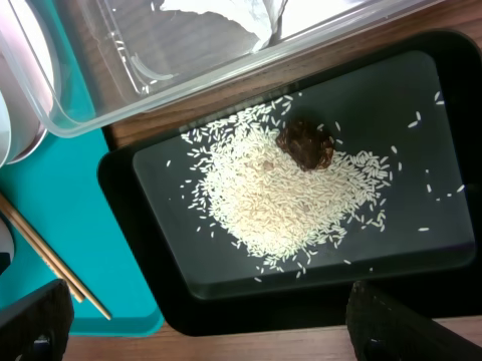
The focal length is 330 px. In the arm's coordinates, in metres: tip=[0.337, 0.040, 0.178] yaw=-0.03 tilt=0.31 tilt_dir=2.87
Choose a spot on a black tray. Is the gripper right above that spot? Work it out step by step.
Black tray: pixel (453, 275)
Going straight down, the gripper lands at: (277, 147)
Error right in the image ≈ 0.141 m
Error up in the image ≈ -0.089 m
Image right, in the arm's axes = (cos(yaw), sin(yaw)) = (cos(-0.03), sin(-0.03)) = (1.000, -0.030)
Image up, in the arm's axes = (-sin(yaw), cos(yaw)) = (0.030, 1.000)
Move = error right * image right + error up * image up = 0.141 * (1.000, -0.030) + (-0.089) * (0.030, 1.000) = (0.138, -0.093) m
New position = tip + move = (0.337, 0.040) + (0.138, -0.093) = (0.475, -0.053) m
Length of the move = sqrt(0.138^2 + (-0.093)^2) = 0.166 m
Lined up (within 0.02 m)? 0.166 >= 0.02, so no
